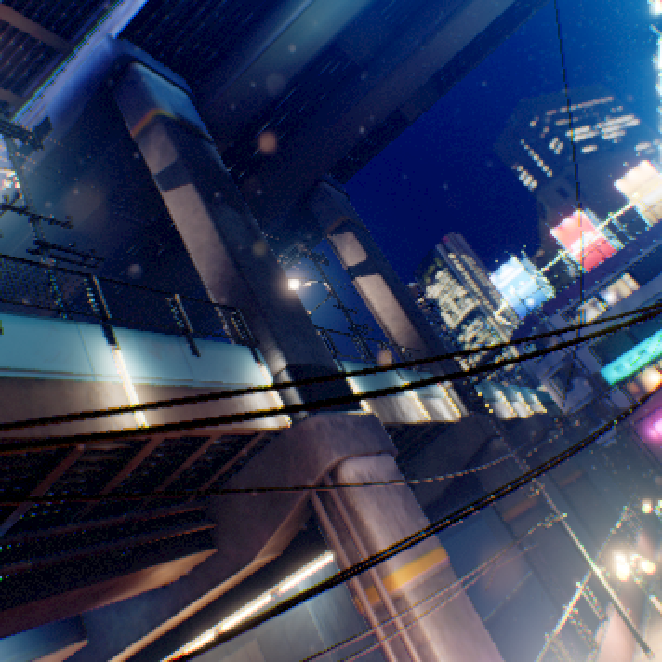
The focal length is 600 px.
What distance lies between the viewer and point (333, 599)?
1110 inches

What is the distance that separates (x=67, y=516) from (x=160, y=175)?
11.6 m

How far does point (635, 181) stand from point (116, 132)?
37946 millimetres

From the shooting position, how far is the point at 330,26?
949 inches

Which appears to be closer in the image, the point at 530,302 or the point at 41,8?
the point at 41,8

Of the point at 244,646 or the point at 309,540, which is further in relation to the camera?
the point at 244,646

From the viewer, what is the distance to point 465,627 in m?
15.5

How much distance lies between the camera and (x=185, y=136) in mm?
21102

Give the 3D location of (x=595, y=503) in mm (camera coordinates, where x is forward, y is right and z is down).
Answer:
(37694, 16193, 10260)

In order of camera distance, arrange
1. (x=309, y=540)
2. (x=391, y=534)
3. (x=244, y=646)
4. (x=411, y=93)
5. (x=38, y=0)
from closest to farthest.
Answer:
(x=391, y=534), (x=309, y=540), (x=38, y=0), (x=244, y=646), (x=411, y=93)

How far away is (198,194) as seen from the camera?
19.3m

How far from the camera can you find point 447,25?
1072 inches

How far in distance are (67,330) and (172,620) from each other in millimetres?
9948

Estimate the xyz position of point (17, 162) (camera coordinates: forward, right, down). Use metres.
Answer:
(14.62, -7.88, -4.29)

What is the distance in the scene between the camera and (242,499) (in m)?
16.3

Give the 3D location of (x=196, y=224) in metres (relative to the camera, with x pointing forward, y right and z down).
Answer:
(19.10, -4.39, -3.56)

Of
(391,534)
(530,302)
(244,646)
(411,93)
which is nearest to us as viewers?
(391,534)

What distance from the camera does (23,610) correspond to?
12.3 m

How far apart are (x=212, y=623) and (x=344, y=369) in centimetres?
857

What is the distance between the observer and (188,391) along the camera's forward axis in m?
13.6

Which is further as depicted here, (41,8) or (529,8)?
(529,8)

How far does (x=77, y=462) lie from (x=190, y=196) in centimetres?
1011

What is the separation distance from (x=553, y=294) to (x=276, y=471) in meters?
35.8
